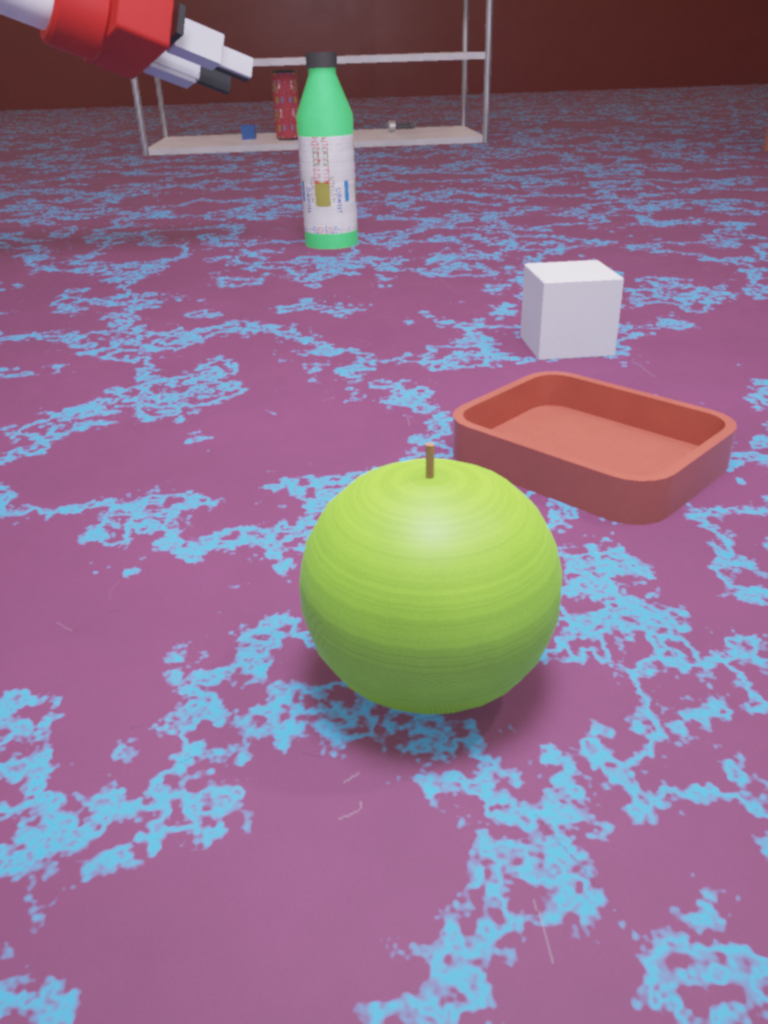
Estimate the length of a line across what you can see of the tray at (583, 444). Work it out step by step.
Physical span ~ 12.6 cm
Edge pixels: (454, 411), (716, 479)
Span in the image = sqrt((716 - 454)**2 + (479 - 411)**2) = 271 px
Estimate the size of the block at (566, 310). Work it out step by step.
Physical span ~ 6.5 cm
Edge pixels: (522, 310), (619, 310)
Span in the image = 619 - 522 = 97 px
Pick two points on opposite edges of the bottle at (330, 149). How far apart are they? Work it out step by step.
Physical span ~ 5.3 cm
Edge pixels: (299, 151), (353, 149)
Span in the image = sqrt((353 - 299)**2 + (151 - 149)**2) = 54 px
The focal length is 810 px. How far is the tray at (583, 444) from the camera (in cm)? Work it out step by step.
Distance from the camera = focal length * physical span / span in the image = 810 * 12.6 / 271 = 37.7 cm
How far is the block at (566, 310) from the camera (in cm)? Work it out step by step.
Distance from the camera = focal length * physical span / span in the image = 810 * 6.5 / 97 = 54.3 cm
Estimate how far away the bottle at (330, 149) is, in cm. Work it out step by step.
Distance from the camera = focal length * physical span / span in the image = 810 * 5.3 / 54 = 79.5 cm
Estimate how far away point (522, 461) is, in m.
0.37
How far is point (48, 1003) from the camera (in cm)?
17.6
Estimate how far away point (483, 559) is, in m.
0.21
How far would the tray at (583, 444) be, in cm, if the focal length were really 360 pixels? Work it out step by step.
Distance from the camera = focal length * physical span / span in the image = 360 * 12.6 / 271 = 16.7 cm
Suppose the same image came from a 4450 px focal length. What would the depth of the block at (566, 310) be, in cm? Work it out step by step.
Distance from the camera = focal length * physical span / span in the image = 4450 * 6.5 / 97 = 298.2 cm
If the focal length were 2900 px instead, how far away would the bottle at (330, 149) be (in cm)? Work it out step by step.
Distance from the camera = focal length * physical span / span in the image = 2900 * 5.3 / 54 = 284.6 cm
